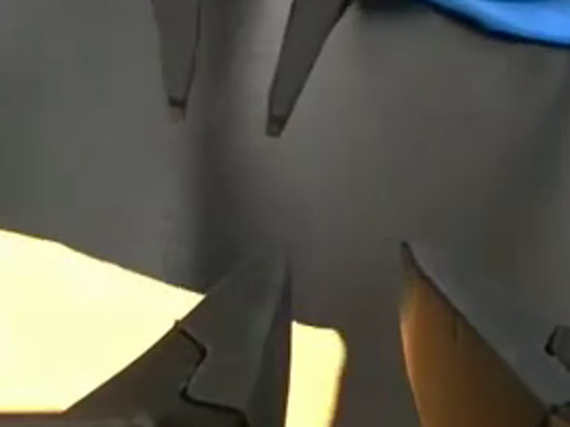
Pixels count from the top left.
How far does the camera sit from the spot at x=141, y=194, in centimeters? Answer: 28 cm.
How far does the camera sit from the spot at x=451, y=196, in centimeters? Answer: 30 cm.
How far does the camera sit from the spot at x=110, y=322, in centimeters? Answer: 22 cm.
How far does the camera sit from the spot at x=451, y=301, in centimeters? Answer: 8 cm.
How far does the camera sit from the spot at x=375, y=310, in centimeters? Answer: 26 cm.
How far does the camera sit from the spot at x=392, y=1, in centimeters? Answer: 40 cm.
